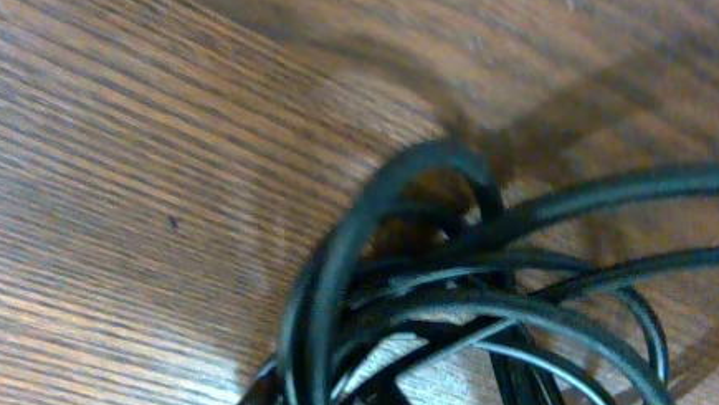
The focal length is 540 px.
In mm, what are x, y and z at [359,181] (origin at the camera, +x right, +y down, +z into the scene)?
(0, -4, 93)

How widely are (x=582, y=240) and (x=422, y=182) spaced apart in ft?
0.127

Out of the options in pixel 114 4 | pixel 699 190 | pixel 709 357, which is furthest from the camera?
pixel 709 357

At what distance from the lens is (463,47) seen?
8.9cm

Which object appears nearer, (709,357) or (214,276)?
(214,276)

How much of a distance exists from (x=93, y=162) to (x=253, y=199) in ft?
0.085

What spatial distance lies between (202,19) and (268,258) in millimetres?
41

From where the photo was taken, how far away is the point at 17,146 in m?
0.079

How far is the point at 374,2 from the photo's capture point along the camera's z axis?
0.272 ft

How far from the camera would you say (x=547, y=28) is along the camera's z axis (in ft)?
0.297

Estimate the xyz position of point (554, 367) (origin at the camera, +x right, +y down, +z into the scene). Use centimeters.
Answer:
(3.7, 3.2, 10.4)

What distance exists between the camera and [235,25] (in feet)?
0.262

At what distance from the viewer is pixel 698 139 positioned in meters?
0.105

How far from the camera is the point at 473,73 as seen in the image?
0.091 m

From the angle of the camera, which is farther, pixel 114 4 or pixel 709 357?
pixel 709 357

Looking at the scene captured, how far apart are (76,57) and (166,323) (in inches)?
1.87

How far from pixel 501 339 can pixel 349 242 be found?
0.036 metres

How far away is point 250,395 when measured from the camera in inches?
3.23

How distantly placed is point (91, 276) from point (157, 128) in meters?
0.029

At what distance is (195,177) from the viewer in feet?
0.286

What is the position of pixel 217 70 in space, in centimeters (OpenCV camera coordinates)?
(-2.2, -2.0, 8.2)

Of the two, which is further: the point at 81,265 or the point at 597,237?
the point at 597,237

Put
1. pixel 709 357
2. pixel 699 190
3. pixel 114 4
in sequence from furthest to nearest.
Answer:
pixel 709 357
pixel 699 190
pixel 114 4
